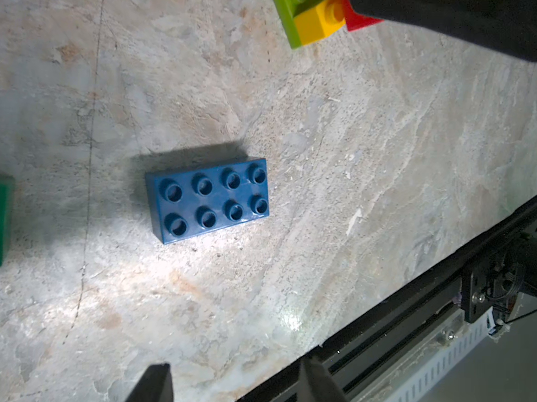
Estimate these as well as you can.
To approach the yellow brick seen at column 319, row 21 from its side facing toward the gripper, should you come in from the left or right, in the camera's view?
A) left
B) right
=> A) left
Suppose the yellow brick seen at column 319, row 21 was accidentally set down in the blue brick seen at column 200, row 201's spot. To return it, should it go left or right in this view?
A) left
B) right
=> B) right
